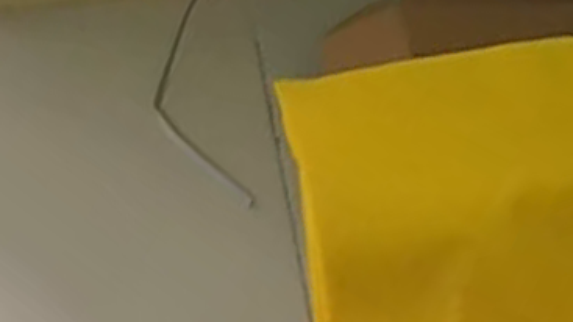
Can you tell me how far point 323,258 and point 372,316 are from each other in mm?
27

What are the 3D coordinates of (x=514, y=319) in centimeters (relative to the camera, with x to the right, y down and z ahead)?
(8.2, 5.7, 35.2)

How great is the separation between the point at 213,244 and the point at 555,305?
0.643 metres

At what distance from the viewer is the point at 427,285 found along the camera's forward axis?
1.163ft

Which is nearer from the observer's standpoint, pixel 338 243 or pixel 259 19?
pixel 338 243

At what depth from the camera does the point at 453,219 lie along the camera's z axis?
14.43 inches

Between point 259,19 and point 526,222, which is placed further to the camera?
point 259,19

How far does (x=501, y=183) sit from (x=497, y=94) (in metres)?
0.052

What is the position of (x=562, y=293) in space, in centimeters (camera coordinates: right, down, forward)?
(10.0, 4.8, 35.7)

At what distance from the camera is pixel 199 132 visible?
98.0 centimetres

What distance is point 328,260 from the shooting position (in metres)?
0.355

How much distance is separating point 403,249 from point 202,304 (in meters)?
0.630

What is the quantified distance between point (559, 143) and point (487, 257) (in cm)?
6.3

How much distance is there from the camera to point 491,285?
0.357 metres

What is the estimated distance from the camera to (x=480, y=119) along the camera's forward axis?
0.401m

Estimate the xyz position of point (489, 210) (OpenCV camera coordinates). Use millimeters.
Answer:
(77, 19, 370)

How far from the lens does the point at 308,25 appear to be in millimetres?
1093

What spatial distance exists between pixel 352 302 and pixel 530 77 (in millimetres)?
140

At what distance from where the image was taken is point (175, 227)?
3.162 feet

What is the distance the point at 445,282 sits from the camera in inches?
14.00
